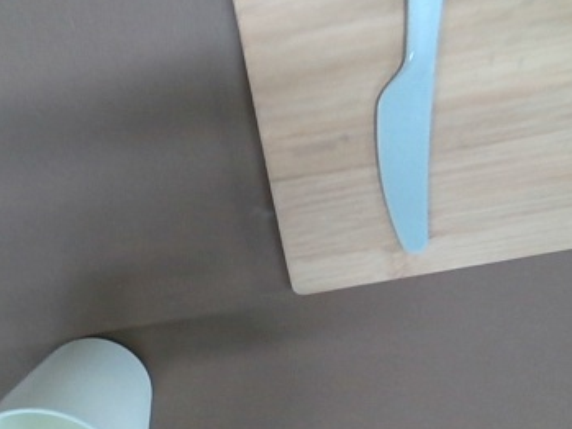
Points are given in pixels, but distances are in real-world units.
**How long would a straight line from point x=254, y=369 to point x=417, y=125 be? No need to be exact. Answer in a sentence.**
Measured in 3D, the distance from point x=254, y=369 to point x=417, y=125 is 6 inches.

**i need the depth for point x=417, y=125
No need to be exact. Answer in a sentence.**
The distance from the camera to point x=417, y=125 comes out to 11 inches.

**What's the 3D distance point x=99, y=135 to point x=507, y=51? No need to be exact. Answer in a sentence.**
The straight-line distance between point x=99, y=135 and point x=507, y=51 is 7 inches.

**Of the two, point x=254, y=369 and point x=507, y=51, which one is farther back? Answer in a sentence.**
Between point x=254, y=369 and point x=507, y=51, the more distant from the lens is point x=254, y=369.

**Point x=0, y=131 — depth? No need to be exact. Answer in a sentence.**
Seen from the camera, point x=0, y=131 lies at a depth of 11 inches.

